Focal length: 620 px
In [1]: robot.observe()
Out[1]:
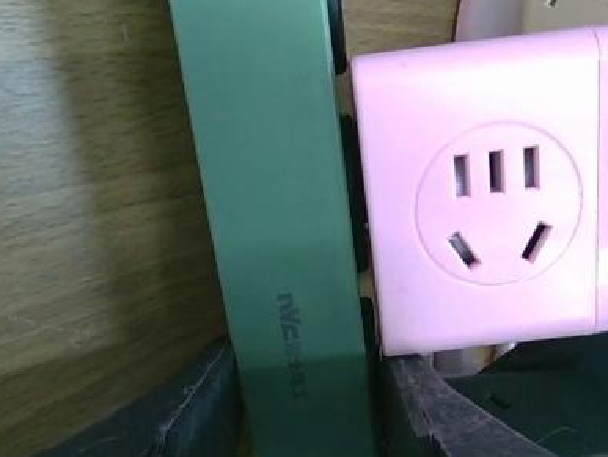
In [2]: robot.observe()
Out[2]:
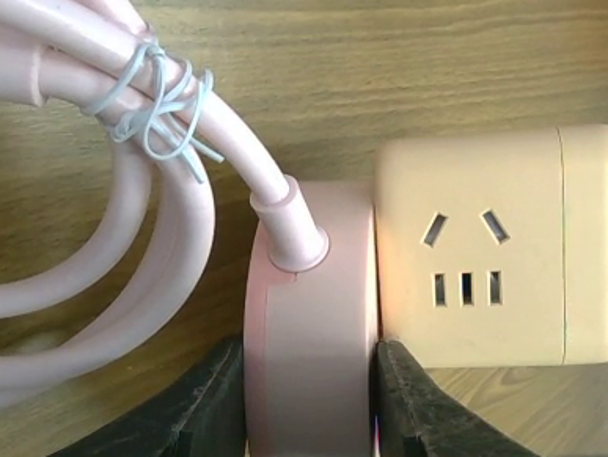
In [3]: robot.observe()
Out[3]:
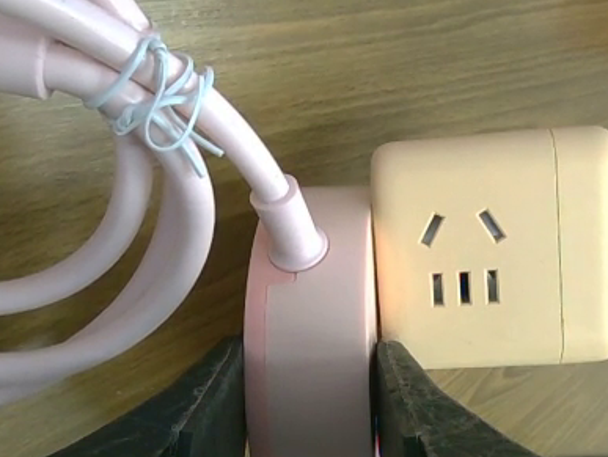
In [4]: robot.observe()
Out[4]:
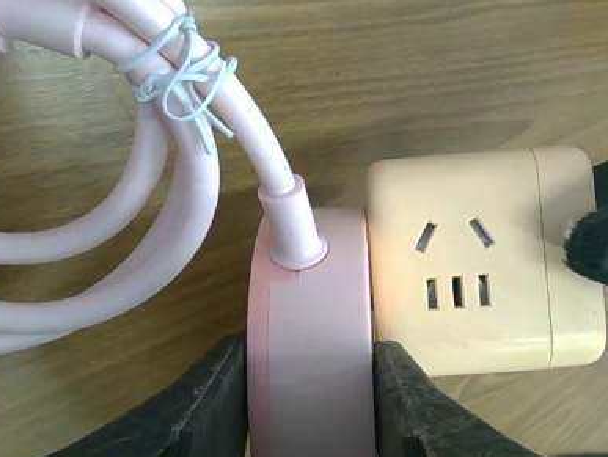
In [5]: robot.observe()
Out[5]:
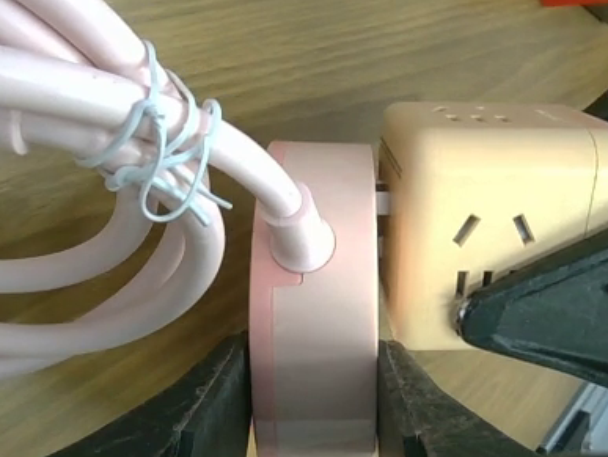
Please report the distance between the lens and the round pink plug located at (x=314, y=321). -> That's 13.1cm.
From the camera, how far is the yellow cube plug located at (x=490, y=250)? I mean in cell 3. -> Estimated at 14.1cm.
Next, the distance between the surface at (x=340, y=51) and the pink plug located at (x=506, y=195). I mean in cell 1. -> Best guess: 4.1cm.
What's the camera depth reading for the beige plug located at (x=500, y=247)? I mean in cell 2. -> 14.0cm.
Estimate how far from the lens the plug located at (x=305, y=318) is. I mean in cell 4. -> About 13.4cm.
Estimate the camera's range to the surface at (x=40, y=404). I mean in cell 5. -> Estimated at 17.1cm.
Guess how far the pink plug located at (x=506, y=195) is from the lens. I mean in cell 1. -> About 11.3cm.
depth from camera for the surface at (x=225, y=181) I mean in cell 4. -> I'd say 20.2cm.
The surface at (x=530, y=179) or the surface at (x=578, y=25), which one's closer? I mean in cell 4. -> The surface at (x=530, y=179) is closer.
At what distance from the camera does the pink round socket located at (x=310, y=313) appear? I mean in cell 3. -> Looks like 13.5cm.
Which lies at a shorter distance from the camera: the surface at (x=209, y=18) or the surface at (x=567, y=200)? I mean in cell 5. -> The surface at (x=567, y=200) is nearer the lens.
